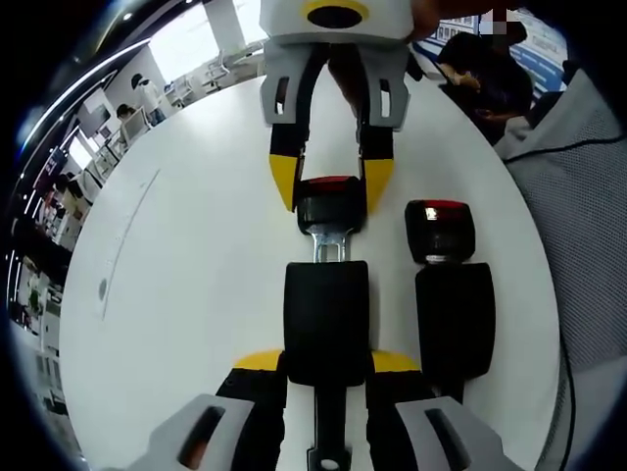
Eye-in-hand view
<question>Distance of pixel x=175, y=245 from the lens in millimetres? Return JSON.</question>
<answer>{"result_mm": 186}</answer>
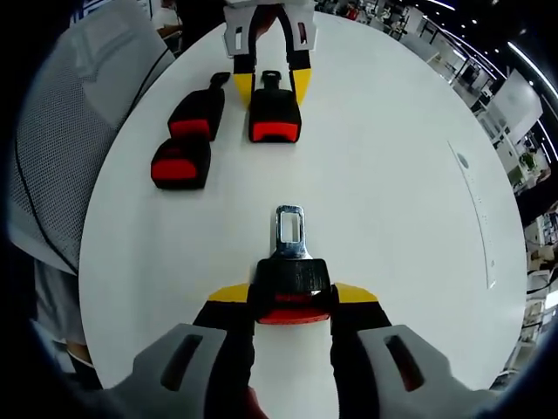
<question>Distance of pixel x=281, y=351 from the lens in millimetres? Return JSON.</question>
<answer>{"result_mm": 112}</answer>
